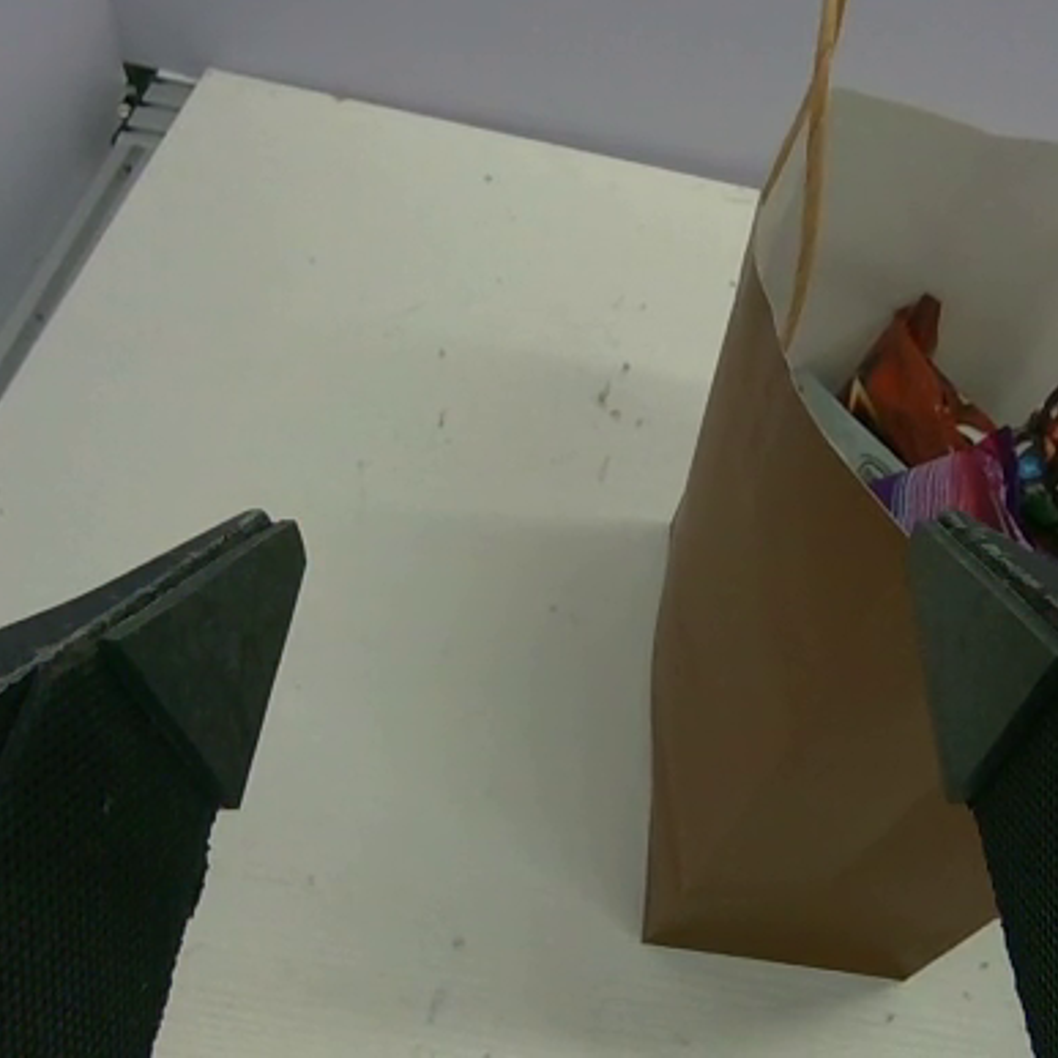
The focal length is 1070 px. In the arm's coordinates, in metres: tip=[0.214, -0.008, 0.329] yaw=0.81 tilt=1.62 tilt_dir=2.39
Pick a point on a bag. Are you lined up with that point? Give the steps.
Bag: pixel (810, 846)
Spot straight below the gripper: below the image
Gap right in the image ≈ 0.104 m
Gap up in the image ≈ 0.049 m
Image right, in the arm's axes = (cos(yaw), sin(yaw)) = (cos(0.81), sin(0.81)) = (0.689, 0.724)
Image up, in the arm's axes = (-sin(yaw), cos(yaw)) = (-0.724, 0.689)
Move = gap right × image right + gap up × image up = 0.104 × (0.689, 0.724) + 0.049 × (-0.724, 0.689) = (0.036, 0.109) m
Target = tip + move = (0.214, -0.008) + (0.036, 0.109) = (0.250, 0.101) m
Distance to move = √(0.036² + 0.109²) = 0.115 m
Lined up (within 0.02 m)? 0.115 ≥ 0.02, so no
